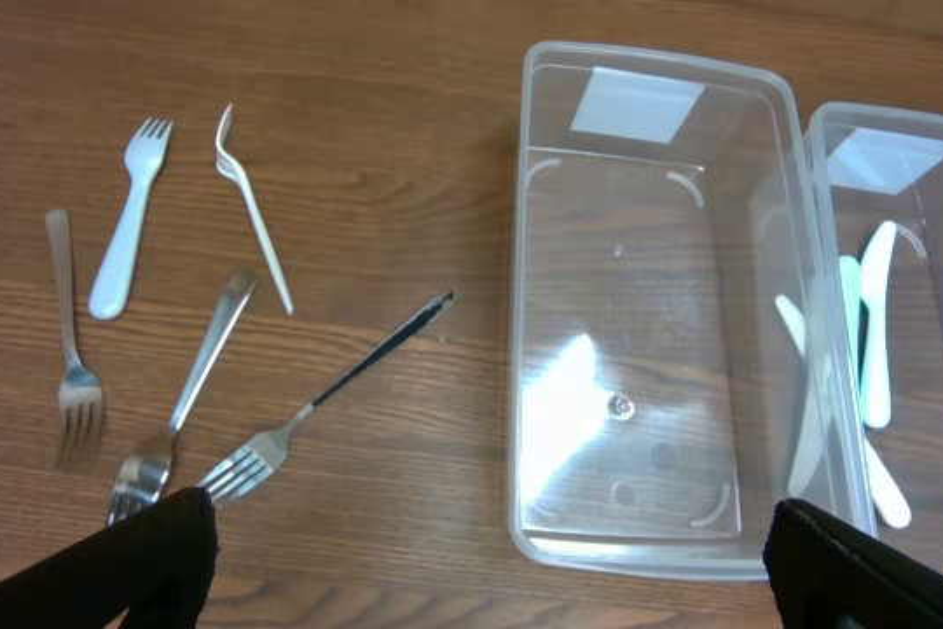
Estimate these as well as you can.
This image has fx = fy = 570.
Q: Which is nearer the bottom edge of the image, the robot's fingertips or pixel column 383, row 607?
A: pixel column 383, row 607
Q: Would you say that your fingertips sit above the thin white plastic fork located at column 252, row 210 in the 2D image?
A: no
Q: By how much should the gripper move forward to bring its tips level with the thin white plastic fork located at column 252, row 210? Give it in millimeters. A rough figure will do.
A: 325
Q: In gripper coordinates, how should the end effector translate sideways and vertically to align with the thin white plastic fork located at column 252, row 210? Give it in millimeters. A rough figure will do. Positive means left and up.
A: 174, -38
